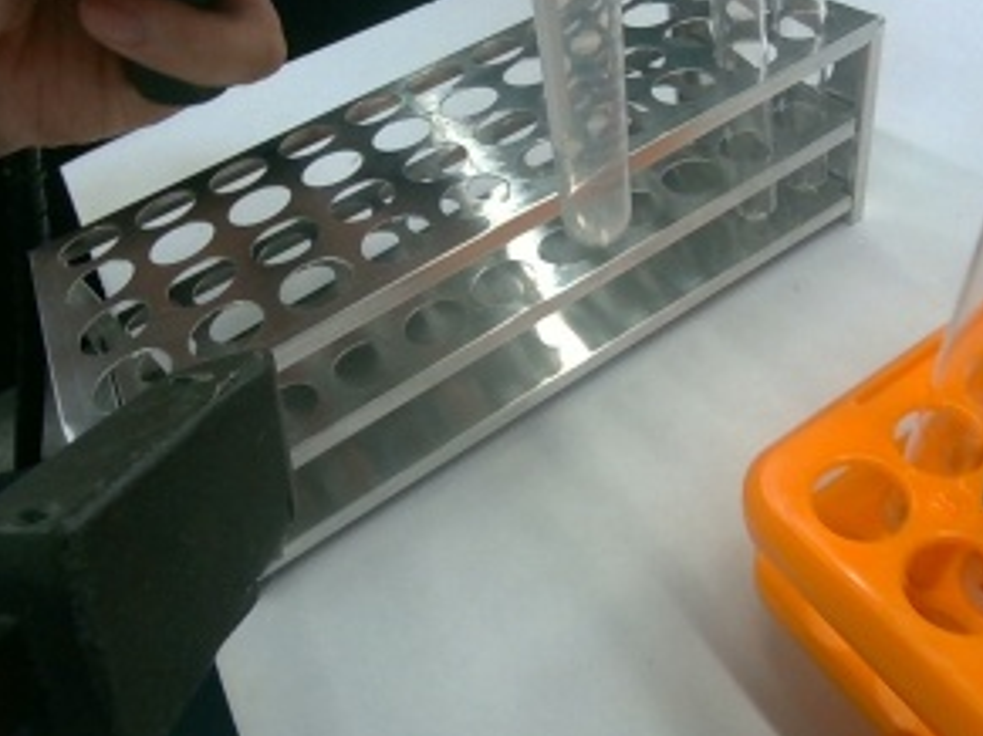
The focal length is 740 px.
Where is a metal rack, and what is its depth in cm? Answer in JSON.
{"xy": [363, 251], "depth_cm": 18.6}
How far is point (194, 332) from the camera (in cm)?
17.8
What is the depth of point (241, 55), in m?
0.178
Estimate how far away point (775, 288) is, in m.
0.252
